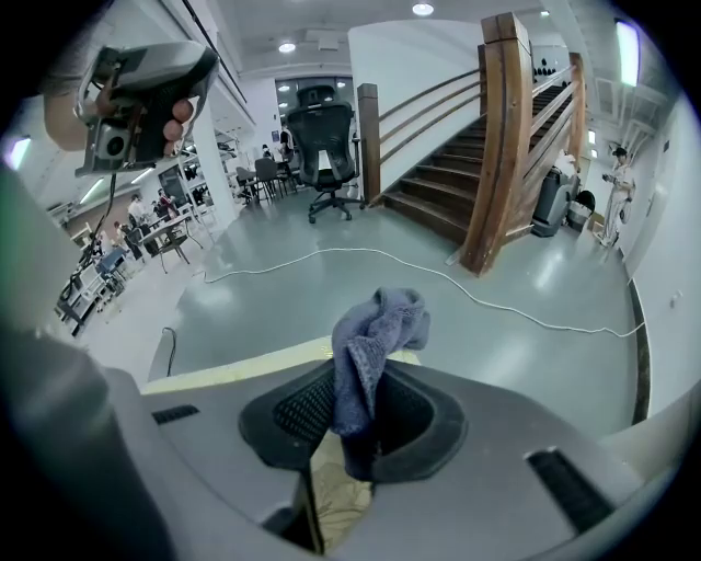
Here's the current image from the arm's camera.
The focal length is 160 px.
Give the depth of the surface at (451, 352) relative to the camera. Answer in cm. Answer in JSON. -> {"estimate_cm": 51.5}
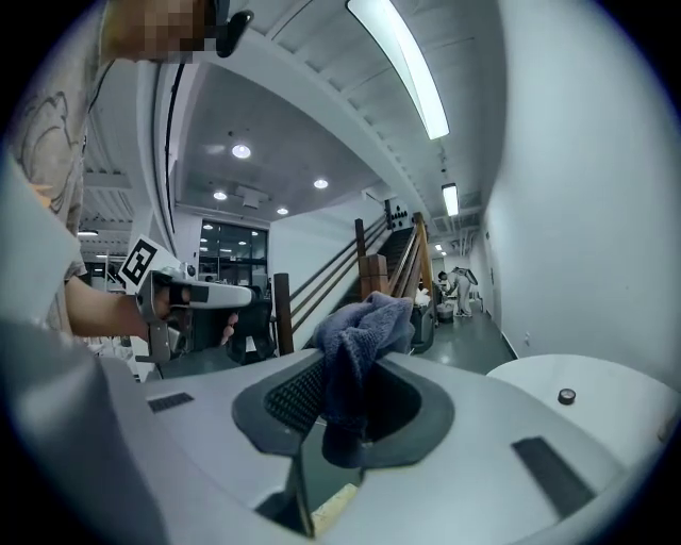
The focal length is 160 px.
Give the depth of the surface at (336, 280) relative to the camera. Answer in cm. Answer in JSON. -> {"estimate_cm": 283.4}
